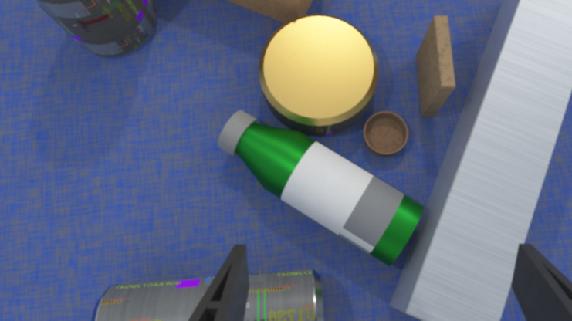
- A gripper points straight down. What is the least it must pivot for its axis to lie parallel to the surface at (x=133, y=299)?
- 50°
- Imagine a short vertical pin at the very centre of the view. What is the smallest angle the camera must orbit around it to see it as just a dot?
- 13°
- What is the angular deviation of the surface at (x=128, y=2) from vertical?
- 0°
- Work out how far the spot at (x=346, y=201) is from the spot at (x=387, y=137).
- 75 mm
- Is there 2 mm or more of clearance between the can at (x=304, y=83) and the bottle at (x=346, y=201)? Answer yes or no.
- Yes
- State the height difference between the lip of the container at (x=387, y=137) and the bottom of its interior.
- 10 mm
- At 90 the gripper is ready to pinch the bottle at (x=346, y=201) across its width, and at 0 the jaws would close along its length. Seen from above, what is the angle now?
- 32°
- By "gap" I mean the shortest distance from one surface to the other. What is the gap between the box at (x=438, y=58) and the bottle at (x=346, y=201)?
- 63 mm
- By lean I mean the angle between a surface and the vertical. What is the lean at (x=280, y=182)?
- 47°
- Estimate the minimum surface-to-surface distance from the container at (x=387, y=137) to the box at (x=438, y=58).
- 17 mm
